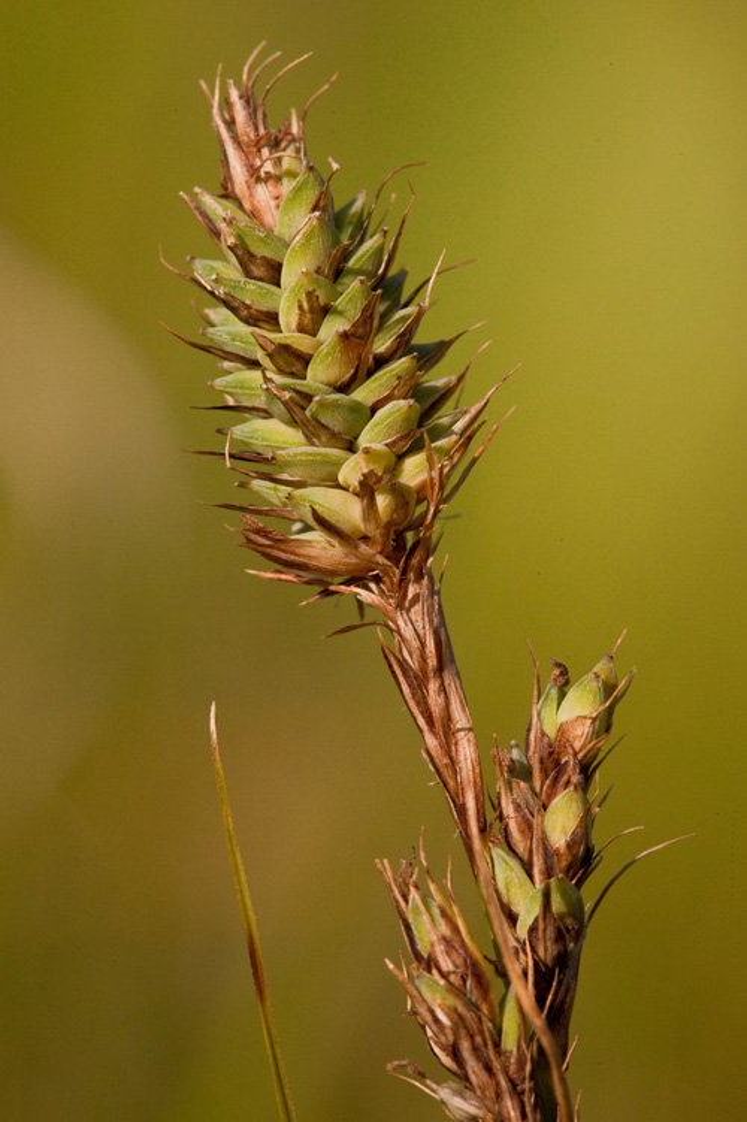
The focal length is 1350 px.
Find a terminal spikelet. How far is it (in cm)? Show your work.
Location: (318, 353)
Edge pixels: (247, 66), (372, 572)
Apparent span = sqrt((372 - 247)**2 + (572 - 66)**2) = 521 px
Actual span ~ 2.1 cm
Distance = focal length * actual span / apparent span = 1350 * 2.1 / 521 = 5.4 cm
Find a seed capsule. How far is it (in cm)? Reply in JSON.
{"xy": [310, 248], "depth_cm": 5.3}
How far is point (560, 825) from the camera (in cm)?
5.2
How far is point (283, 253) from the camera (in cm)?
5.5
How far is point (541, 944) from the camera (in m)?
0.051
